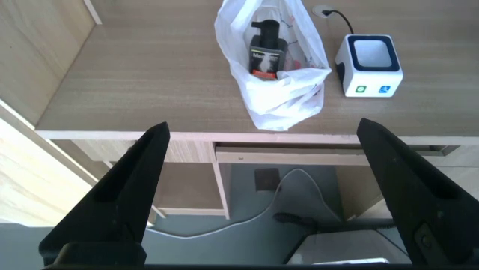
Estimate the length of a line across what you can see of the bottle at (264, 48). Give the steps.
Real size ≈ 6.1 cm
Opposite edges: (250, 48), (286, 49)
Size in pixels = √((286 - 250)² + (49 - 48)²) = 36 px
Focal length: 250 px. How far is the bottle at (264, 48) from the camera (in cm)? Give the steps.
Distance from the camera = focal length · real size / size in pixels = 250 · 6.1 / 36 = 42.4 cm
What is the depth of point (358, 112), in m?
0.465
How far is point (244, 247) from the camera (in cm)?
98.9
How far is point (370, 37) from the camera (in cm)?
47.9
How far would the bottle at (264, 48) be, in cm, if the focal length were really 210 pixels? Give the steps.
Distance from the camera = focal length · real size / size in pixels = 210 · 6.1 / 36 = 35.6 cm
